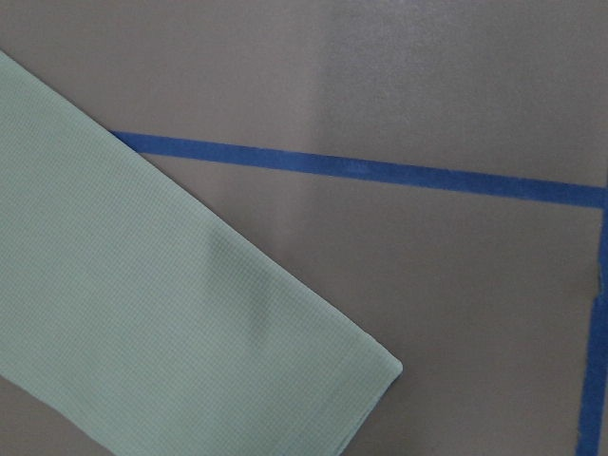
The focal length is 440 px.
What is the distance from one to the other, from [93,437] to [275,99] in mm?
197

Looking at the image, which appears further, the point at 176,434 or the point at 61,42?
the point at 61,42

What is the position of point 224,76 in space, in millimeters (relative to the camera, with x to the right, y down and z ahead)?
(-42, -78, 228)

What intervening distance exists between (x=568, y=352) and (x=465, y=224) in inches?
2.92

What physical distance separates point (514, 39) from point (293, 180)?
0.127 meters

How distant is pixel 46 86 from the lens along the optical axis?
23.8cm

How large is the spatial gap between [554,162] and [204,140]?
17.1cm

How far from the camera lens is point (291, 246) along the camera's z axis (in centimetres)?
22.0

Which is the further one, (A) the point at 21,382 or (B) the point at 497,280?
(A) the point at 21,382

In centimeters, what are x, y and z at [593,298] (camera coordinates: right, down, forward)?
(13.2, 3.3, 20.1)

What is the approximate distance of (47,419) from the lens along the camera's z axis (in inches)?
8.97

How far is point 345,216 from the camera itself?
8.55 inches

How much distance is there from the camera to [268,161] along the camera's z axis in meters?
0.223

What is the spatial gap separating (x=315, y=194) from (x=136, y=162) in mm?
95

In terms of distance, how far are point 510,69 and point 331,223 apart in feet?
0.374

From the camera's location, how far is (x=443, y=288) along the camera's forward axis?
0.688 feet

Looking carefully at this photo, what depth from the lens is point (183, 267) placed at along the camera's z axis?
22.4 cm

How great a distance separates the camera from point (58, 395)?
227 mm

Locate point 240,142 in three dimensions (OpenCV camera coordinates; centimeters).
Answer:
(-3.3, -4.3, 22.5)

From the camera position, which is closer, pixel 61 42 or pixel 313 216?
pixel 313 216

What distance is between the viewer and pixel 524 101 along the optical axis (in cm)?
21.0
